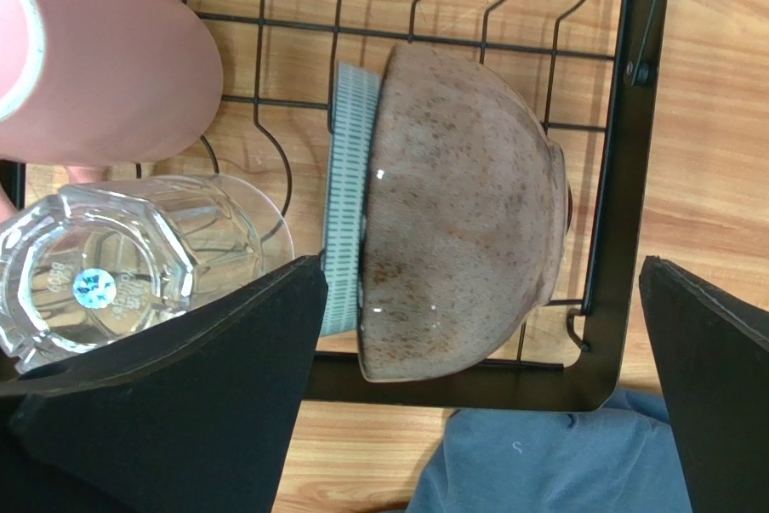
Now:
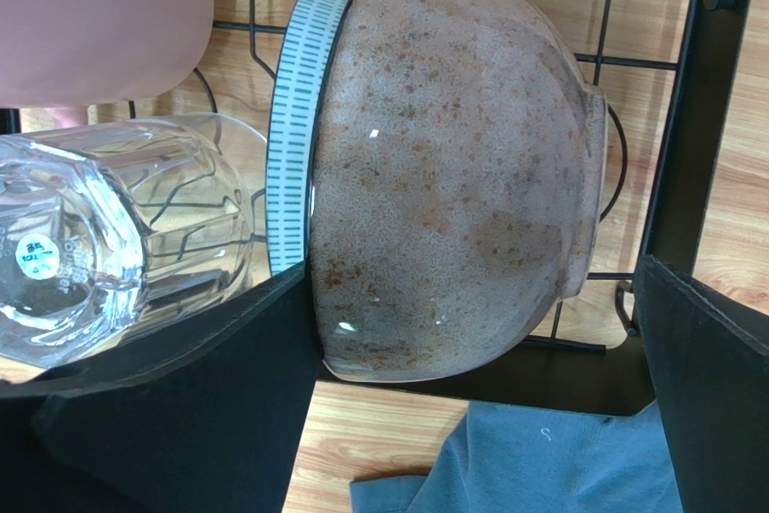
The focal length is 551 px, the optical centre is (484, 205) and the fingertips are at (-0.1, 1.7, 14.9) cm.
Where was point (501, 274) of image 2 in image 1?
[502, 272]
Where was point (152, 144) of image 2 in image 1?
[182, 194]
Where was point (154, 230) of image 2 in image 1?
[200, 262]
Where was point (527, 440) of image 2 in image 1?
[500, 457]
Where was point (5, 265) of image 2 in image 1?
[61, 297]
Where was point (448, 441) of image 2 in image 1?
[425, 471]
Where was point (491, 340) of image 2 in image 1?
[491, 331]
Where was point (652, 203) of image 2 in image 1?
[594, 240]
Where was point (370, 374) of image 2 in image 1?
[394, 366]
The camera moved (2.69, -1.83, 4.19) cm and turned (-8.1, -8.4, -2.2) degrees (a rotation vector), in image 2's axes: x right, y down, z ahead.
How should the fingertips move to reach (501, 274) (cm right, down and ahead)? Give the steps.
Same point in image 1: (502, 272)
Lens distortion: small
With the camera's turn undone = (502, 272) rotated by (8.1, 8.4, 2.2) degrees = (582, 196)
Disparity in x = 582 − 501 = 81 px
Pixels from centre = 582 − 484 = 98 px
Depth = (focal length × move right − pixels from centre × move ahead) / disparity = (551 × 2.69 − 98 × 4.19) / 81 = (1482.19 − 410.62) / 81 = 1071.57 / 81 = 13.2 cm
Right of the camera = (x − centre x) × depth / focal length = (501 − 484) × 13.2 / 551 = 0.4 cm
Down from the camera = (y − centre y) × depth / focal length = (274 − 205) × 13.2 / 551 = 1.7 cm
Offset = (right, down, depth) − fingertips = (0.4, 1.7, 13.2) − (-0.1, 1.7, 14.9) = (0.5, 0.0, -1.7) cm
Is that point where the fingertips would close? maybe
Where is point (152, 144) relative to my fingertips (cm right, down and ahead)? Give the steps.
Same point in image 1: (182, 194)
Lens distortion: small
With the camera's turn undone = (182, 194) rotated by (8.1, 8.4, 2.2) degrees = (279, 109)
Disparity in x = 279 − 152 = 127 px
Pixels from centre = 279 − 484 = -205 px
Depth = (focal length × move right − pixels from centre × move ahead) / disparity = (551 × 2.69 − (-205) × 4.19) / 127 = (1482.19 − (-858.95)) / 127 = 2341.14 / 127 = 18.4 cm
Right of the camera = (x − centre x) × depth / focal length = (152 − 484) × 18.4 / 551 = -11.1 cm
Down from the camera = (y − centre y) × depth / focal length = (144 − 205) × 18.4 / 551 = -2.0 cm
Offset = (right, down, depth) − fingertips = (-11.1, -2.0, 18.4) − (-0.1, 1.7, 14.9) = (-11.0, -3.7, 3.5) cm
Is that point where the fingertips would close? no
